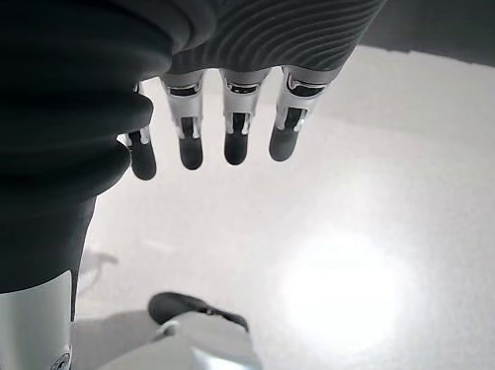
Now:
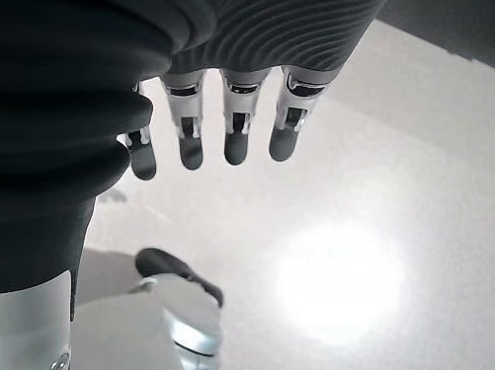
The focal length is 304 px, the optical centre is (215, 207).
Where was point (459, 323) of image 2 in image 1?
[478, 288]
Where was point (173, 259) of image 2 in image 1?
[186, 297]
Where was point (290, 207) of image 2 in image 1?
[286, 217]
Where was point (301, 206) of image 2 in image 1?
[296, 214]
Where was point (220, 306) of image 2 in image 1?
[248, 332]
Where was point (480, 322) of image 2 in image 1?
out of view
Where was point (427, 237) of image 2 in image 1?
[420, 213]
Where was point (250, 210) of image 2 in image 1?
[249, 230]
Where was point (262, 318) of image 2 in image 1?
[290, 335]
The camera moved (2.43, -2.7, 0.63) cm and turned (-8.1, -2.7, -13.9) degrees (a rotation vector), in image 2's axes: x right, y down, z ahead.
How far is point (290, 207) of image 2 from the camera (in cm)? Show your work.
Match in image 1: (286, 217)
Lens distortion: small
With the camera's turn undone = (286, 217) rotated by (8.1, 2.7, 13.9) degrees = (302, 193)
Disparity in y = 193 − 207 = -14 px
Pixels from centre = 193 − 207 = -14 px
Depth = (focal length × move down − pixels from centre × move ahead) / disparity = (304 × (-2.7) − (-14) × 0.63) / (-14) = (-820.8 − (-8.82)) / (-14) = -811.98 / (-14) = 58.0 cm
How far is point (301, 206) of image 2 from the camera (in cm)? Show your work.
Match in image 1: (296, 214)
Lens distortion: small
With the camera's turn undone = (296, 214) rotated by (8.1, 2.7, 13.9) degrees = (313, 192)
Disparity in y = 192 − 206 = -14 px
Pixels from centre = 192 − 207 = -15 px
Depth = (focal length × move down − pixels from centre × move ahead) / disparity = (304 × (-2.7) − (-15) × 0.63) / (-14) = (-820.8 − (-9.45)) / (-14) = -811.35 / (-14) = 58.0 cm
